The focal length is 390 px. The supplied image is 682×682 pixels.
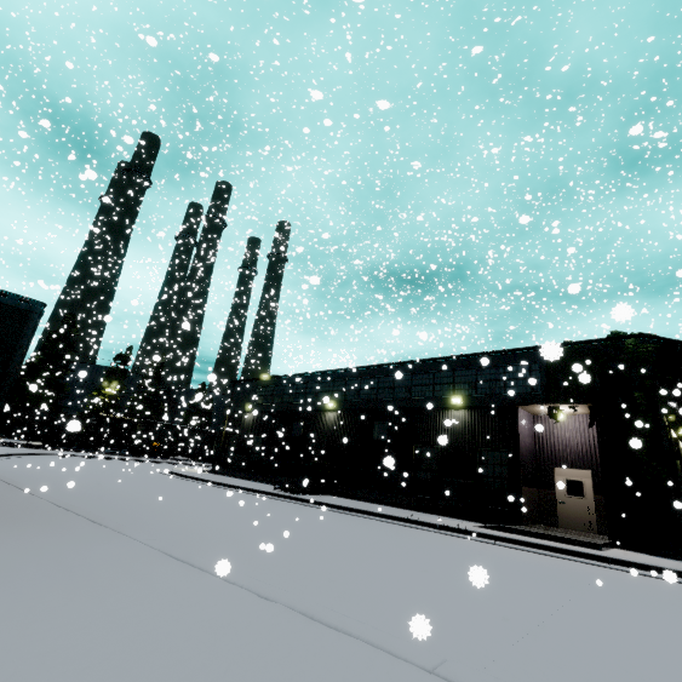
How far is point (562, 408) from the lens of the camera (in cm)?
1707

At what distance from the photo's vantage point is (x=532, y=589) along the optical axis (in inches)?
312

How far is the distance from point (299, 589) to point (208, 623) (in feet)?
8.66

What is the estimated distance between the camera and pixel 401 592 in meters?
6.64

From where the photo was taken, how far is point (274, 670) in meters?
3.15

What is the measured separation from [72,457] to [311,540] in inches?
1473

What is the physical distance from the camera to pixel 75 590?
4317mm

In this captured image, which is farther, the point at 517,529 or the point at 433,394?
the point at 433,394

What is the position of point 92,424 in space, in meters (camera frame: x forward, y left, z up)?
(54.24, 34.24, -11.61)

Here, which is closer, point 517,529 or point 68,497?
point 68,497

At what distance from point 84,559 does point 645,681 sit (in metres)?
7.04

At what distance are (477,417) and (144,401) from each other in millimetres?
60320

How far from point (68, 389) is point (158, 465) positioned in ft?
97.2

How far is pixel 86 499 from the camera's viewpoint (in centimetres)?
1282

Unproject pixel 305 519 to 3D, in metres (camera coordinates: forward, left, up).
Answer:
(14.33, 1.26, -6.48)

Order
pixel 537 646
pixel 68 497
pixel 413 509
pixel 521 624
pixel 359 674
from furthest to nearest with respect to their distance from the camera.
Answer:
1. pixel 413 509
2. pixel 68 497
3. pixel 521 624
4. pixel 537 646
5. pixel 359 674

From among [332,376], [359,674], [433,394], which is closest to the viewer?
[359,674]

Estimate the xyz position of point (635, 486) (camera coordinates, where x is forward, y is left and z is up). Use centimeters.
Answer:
(1433, -1079, -533)

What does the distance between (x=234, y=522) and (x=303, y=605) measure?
26.2 feet

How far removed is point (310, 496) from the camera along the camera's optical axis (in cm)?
2179

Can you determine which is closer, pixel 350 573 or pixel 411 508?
pixel 350 573

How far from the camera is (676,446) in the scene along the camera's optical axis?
18.9 meters

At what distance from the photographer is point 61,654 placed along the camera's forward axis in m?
3.01
